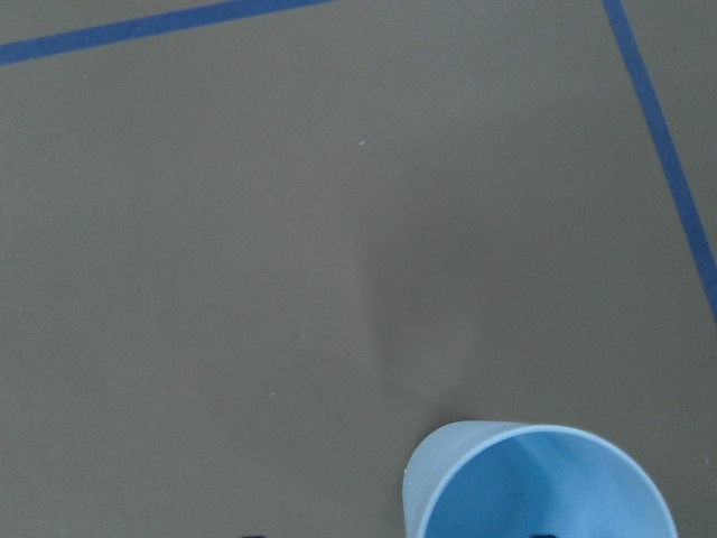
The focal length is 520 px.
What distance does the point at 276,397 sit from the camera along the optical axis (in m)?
0.227

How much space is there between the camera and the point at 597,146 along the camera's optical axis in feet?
0.841

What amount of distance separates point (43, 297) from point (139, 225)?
1.98 inches

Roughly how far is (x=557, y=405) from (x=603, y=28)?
19.0 cm

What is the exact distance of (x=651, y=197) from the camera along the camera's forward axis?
25.5 centimetres

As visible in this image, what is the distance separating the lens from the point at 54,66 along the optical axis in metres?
0.237

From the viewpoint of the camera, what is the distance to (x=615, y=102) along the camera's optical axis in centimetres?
26.0

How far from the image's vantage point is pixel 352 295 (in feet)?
0.775

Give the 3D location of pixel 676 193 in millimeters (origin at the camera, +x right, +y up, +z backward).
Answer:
(157, 38, -256)

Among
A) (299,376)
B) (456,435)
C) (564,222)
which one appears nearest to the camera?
(456,435)

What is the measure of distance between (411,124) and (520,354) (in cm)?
11.9

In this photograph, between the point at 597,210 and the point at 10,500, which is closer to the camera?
the point at 10,500

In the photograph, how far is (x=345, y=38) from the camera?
0.251 m

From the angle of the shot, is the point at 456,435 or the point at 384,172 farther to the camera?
the point at 384,172

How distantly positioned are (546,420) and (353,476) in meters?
0.091

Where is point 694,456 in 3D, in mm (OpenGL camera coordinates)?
(156, -86, -240)

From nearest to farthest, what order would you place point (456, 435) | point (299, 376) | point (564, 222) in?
point (456, 435)
point (299, 376)
point (564, 222)

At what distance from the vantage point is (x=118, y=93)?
0.238 meters

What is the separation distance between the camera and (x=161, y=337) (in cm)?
22.6

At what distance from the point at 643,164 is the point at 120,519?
0.289 m

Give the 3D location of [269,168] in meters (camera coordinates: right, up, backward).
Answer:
(-0.041, 0.047, -0.240)

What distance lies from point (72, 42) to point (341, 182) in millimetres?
140

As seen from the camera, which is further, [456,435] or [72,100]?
[72,100]
